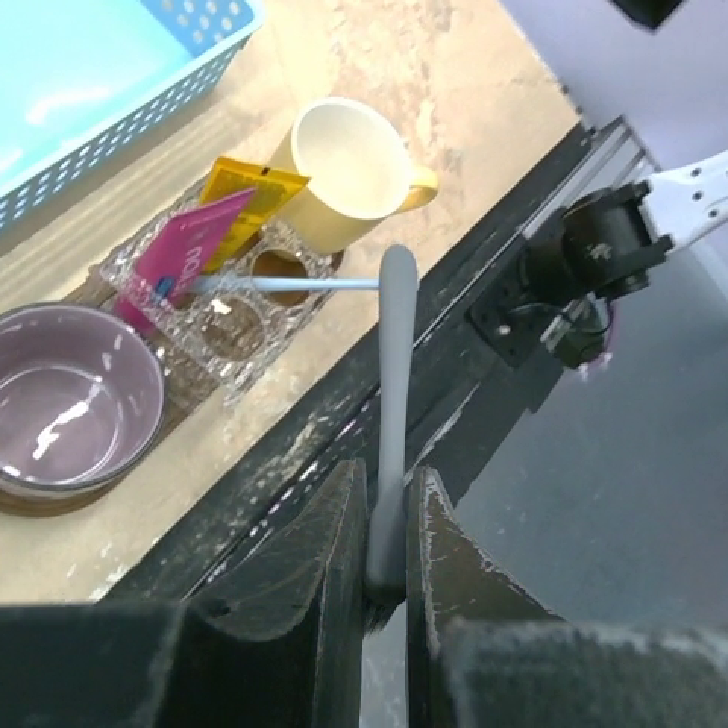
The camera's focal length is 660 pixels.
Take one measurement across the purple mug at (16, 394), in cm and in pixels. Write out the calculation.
Actual span ≈ 8.4 cm
Edges: (5, 315), (32, 499)
Apparent span = √((32 − 5)² + (499 − 315)²) = 186 px
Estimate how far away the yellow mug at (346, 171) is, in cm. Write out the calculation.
Actual span ≈ 9.3 cm
Edges: (288, 223), (394, 130)
Apparent span = √((394 − 288)² + (223 − 130)²) = 141 px
Distance = focal length × actual span ÷ apparent span = 660 × 9.3 ÷ 141 = 43.5 cm
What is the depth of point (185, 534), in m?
0.434
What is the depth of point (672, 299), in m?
0.765
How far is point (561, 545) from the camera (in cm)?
58.0
